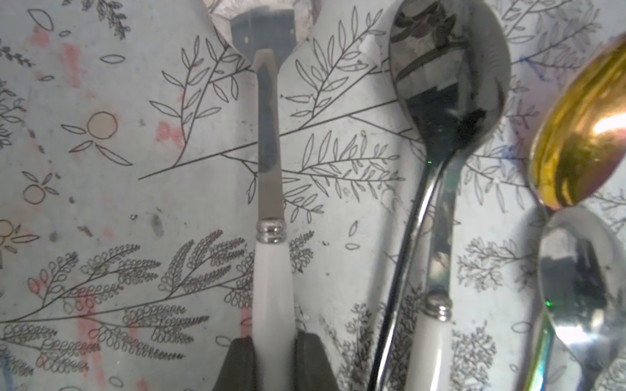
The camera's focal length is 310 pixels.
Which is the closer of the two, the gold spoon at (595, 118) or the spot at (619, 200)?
gold spoon at (595, 118)

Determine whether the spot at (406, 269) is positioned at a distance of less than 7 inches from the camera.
yes

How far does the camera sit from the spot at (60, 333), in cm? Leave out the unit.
8.8

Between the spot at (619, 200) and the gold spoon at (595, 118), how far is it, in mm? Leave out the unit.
44

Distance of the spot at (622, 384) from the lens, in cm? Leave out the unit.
13.7

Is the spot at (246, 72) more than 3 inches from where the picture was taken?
yes

